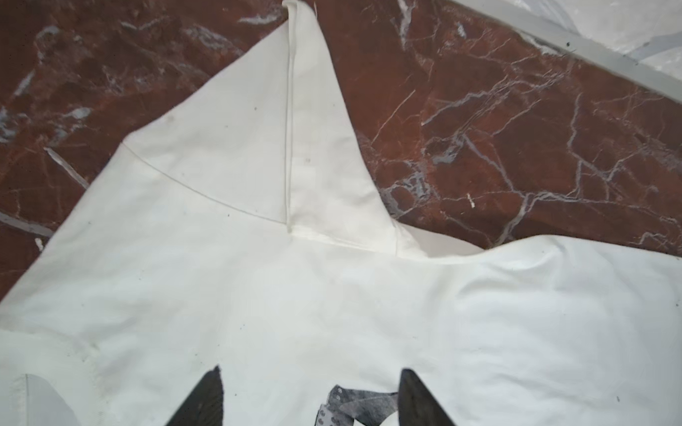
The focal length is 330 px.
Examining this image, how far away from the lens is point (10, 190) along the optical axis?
0.209 m

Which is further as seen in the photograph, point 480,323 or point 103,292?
point 480,323

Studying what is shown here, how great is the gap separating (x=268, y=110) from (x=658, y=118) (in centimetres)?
36.4

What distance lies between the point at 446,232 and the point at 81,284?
27.2 centimetres

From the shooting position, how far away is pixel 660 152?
33.8 centimetres

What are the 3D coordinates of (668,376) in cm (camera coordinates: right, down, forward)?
(27.4, 12.8, 31.6)

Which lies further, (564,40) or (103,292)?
(564,40)

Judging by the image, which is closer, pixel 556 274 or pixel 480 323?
pixel 480 323

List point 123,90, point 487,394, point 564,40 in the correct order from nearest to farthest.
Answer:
point 123,90, point 487,394, point 564,40

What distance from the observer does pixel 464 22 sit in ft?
0.995

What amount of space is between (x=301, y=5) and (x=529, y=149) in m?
0.224

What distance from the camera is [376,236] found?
263mm

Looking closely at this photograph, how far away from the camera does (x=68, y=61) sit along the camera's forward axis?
22.4 cm

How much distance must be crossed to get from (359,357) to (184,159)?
0.621ft

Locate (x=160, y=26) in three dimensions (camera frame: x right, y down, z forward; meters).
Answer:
(-0.140, -0.135, 0.242)

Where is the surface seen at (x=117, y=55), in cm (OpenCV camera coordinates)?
(-16.9, -11.1, 23.2)

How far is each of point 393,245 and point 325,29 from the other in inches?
6.90

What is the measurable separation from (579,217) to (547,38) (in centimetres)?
16.0

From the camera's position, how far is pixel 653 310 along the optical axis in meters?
0.319

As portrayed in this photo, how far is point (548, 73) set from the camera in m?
0.318

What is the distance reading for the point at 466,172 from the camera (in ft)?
0.955

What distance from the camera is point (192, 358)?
0.749ft

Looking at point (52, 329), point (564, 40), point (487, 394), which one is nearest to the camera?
point (52, 329)
